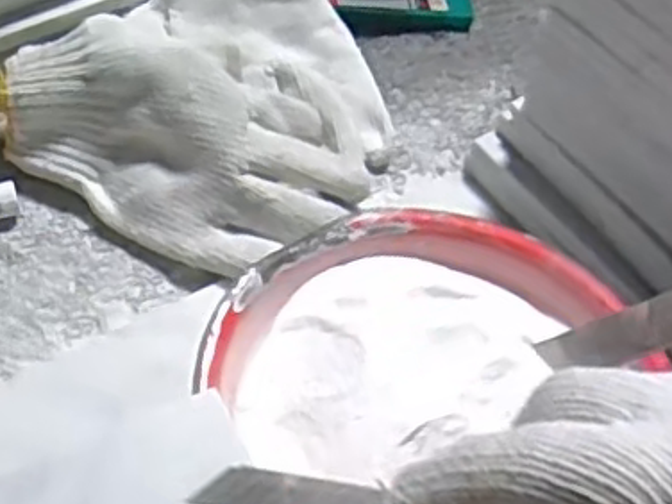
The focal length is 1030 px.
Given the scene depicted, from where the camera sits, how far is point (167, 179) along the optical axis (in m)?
0.439

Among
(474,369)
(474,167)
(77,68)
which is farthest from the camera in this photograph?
(474,167)

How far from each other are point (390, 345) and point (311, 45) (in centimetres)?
19.4

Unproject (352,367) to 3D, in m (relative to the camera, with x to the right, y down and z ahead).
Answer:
(0.005, 0.041, 0.371)

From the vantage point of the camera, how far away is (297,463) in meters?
0.354

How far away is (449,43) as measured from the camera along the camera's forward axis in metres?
0.559

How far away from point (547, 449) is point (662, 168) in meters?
0.201

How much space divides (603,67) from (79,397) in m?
0.238

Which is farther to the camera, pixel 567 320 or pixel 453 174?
pixel 453 174

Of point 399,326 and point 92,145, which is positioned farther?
point 92,145

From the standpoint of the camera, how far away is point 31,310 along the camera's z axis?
0.423 m

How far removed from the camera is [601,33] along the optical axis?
15.83 inches

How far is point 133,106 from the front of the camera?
0.434 metres

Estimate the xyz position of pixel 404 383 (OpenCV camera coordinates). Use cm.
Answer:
(2.3, 4.5, 36.4)

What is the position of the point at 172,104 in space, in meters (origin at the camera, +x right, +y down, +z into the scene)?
(-0.069, -0.062, 0.430)

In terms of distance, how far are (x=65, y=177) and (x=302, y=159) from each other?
10.7cm

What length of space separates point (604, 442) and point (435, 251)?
182mm

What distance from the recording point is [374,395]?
1.188 ft

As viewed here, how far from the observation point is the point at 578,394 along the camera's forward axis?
0.260 metres

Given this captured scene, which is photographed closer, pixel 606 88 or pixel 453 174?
pixel 606 88

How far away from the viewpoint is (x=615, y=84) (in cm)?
40.8

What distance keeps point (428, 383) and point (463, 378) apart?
0.052ft

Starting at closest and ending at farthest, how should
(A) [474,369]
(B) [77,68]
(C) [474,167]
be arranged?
(A) [474,369]
(B) [77,68]
(C) [474,167]
